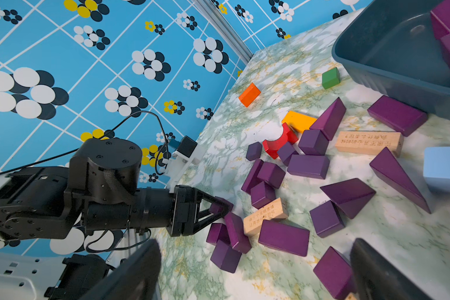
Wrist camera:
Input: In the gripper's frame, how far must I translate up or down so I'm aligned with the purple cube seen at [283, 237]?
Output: Go 130 mm down.
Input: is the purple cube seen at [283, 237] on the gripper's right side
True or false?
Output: true
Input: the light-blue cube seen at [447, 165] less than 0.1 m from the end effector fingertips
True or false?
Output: false
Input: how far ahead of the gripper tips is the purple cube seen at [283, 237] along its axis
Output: I'd say 109 mm.
